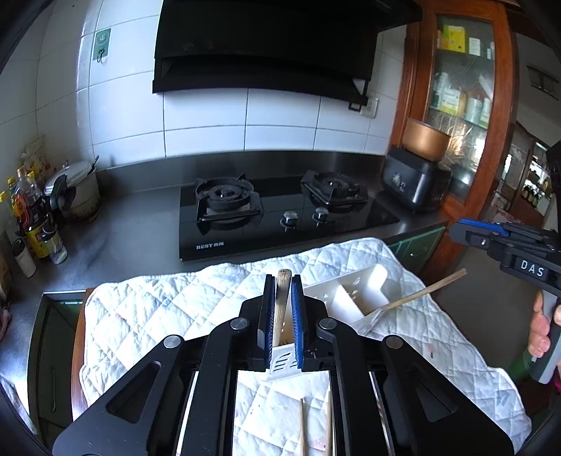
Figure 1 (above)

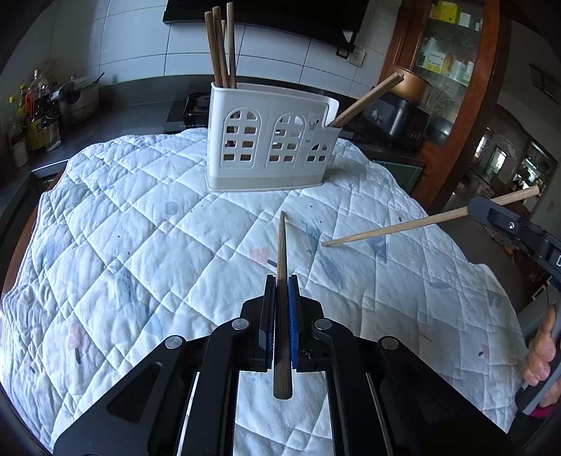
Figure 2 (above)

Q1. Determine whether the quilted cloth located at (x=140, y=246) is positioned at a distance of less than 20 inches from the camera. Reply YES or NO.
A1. YES

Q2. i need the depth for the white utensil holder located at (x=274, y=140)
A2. Approximately 10.5 inches

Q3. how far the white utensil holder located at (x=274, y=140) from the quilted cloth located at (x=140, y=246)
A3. Approximately 8.1 inches

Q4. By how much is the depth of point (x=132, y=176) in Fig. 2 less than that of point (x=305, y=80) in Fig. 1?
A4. 16.9 inches

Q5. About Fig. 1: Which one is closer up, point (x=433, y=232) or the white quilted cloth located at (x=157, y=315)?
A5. The white quilted cloth located at (x=157, y=315)

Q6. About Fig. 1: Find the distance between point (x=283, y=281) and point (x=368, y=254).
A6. Approximately 18.1 inches

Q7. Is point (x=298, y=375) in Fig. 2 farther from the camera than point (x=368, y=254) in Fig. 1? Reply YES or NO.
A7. NO

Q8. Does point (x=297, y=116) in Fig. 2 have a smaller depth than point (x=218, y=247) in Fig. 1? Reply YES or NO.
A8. YES

